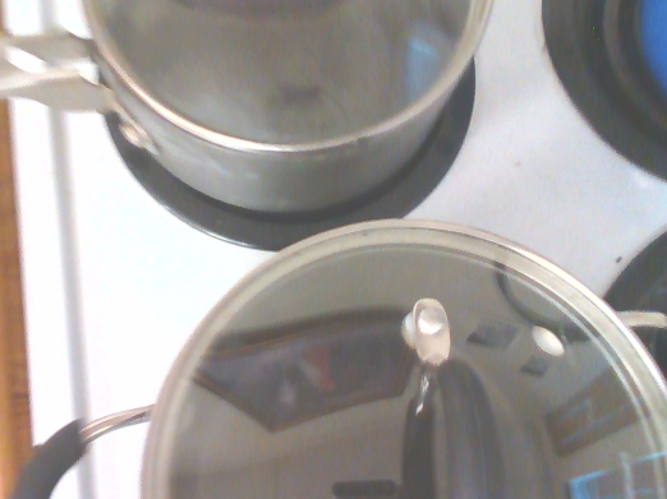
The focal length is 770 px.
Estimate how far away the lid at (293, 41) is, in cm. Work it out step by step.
Real span: about 15.0 cm
Edges: (97, 41), (477, 41)
Apparent span = 477 - 97 = 380 px
Distance from the camera = focal length * real span / apparent span = 770 * 15.0 / 380 = 30.4 cm
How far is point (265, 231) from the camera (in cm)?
38.6
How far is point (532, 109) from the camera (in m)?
0.409
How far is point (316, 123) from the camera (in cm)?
30.9
